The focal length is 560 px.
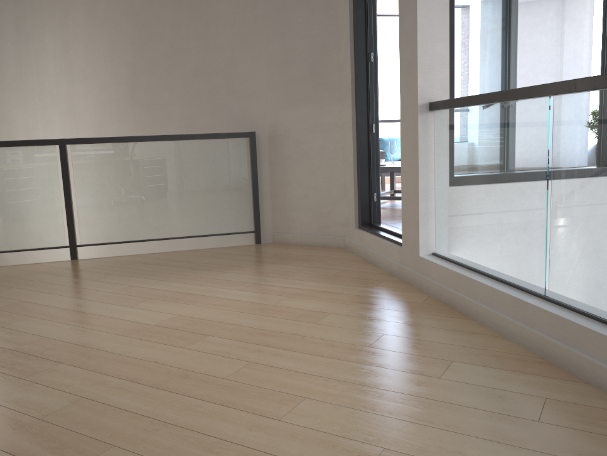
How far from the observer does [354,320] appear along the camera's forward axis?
2820mm

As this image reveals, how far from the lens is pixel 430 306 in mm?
3005

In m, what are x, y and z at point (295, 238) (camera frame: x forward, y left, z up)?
(4.92, 0.07, -0.09)

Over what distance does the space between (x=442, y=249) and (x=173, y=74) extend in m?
3.37

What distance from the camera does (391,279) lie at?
3590 millimetres

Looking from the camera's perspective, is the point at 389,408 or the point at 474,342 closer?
the point at 389,408

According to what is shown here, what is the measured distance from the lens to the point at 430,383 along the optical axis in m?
2.07

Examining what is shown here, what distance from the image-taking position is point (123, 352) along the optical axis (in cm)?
251

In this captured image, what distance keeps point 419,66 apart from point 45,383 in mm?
2468

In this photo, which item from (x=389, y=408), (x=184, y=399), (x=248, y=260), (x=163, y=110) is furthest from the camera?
(x=163, y=110)

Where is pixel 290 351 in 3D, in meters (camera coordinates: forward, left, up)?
(2.45, 0.06, -0.54)

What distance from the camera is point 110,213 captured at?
185 inches

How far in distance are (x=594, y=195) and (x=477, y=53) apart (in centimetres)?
166

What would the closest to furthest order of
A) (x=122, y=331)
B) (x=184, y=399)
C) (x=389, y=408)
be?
(x=389, y=408), (x=184, y=399), (x=122, y=331)

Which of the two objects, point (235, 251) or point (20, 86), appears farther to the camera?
point (20, 86)

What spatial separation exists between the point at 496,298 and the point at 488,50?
5.52 feet

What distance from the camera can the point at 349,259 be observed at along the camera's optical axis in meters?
4.25

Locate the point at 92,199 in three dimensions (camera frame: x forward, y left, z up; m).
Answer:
(4.65, 1.76, 0.24)

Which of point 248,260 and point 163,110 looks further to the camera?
point 163,110

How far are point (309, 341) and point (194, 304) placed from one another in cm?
93

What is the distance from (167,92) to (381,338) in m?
3.81

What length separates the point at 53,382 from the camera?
2.23 meters

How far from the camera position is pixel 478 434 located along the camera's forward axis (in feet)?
5.62
